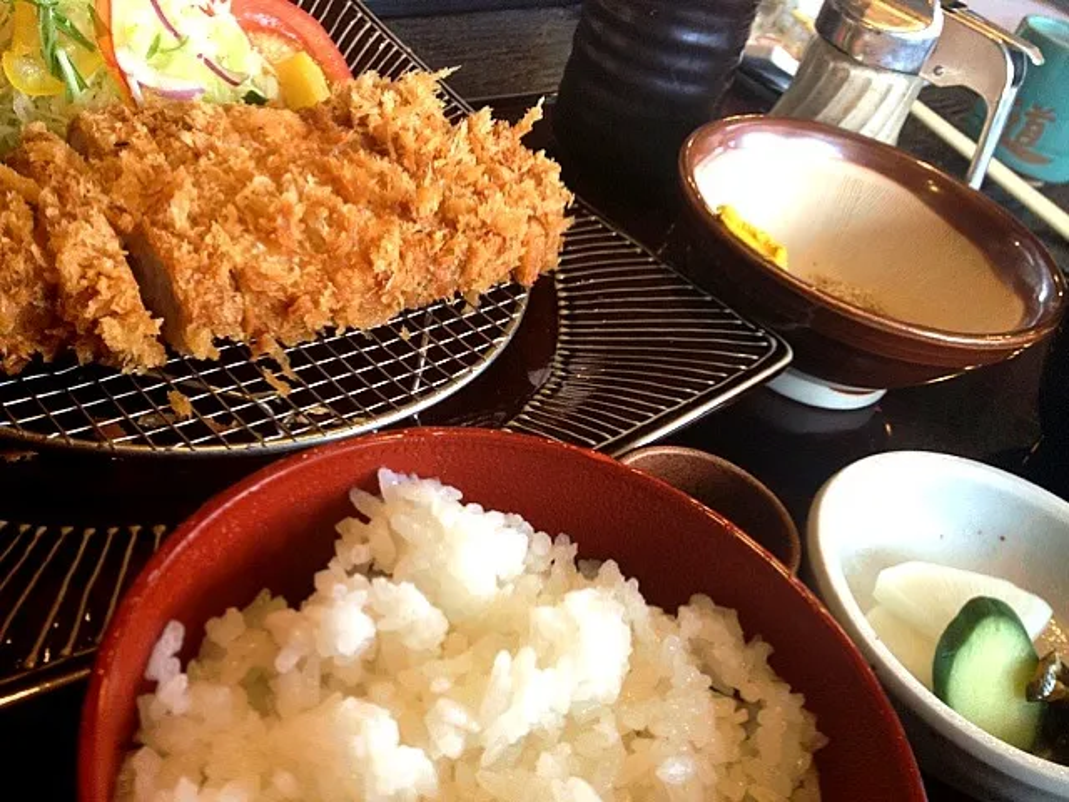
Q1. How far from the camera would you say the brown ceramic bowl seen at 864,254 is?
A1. 51.0 cm

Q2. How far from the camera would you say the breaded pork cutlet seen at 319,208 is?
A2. 41.0 cm

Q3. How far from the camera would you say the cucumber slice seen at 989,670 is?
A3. 35.6 cm

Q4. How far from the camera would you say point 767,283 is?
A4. 44.5 cm

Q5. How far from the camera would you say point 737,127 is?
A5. 49.4 cm

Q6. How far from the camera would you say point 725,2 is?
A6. 49.4 cm

